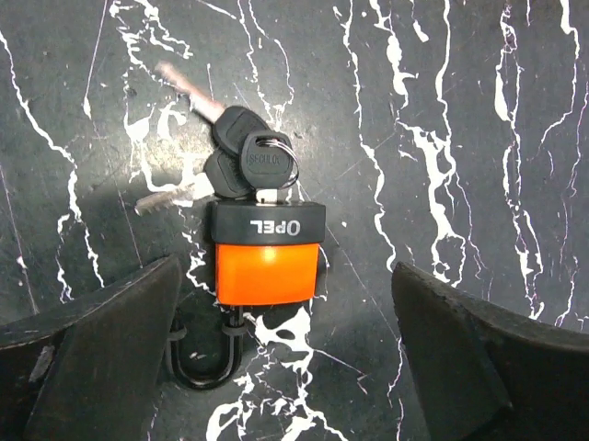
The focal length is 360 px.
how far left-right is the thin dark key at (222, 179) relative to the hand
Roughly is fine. Left by 0.03 m
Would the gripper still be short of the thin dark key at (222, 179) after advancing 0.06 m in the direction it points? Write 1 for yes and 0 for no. 0
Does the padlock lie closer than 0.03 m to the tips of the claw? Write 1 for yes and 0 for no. 1
